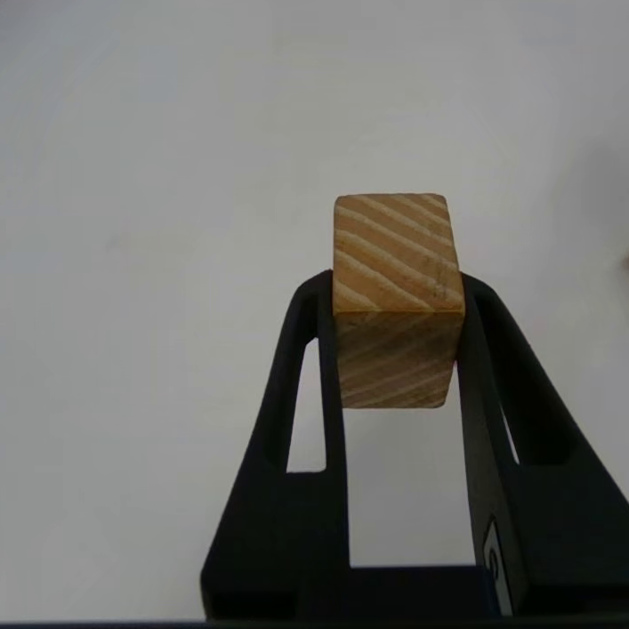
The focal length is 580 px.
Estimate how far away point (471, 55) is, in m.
0.321
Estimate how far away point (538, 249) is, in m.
0.311
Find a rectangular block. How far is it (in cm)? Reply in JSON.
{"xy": [397, 278], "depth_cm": 11.8}
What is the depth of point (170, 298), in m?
0.303
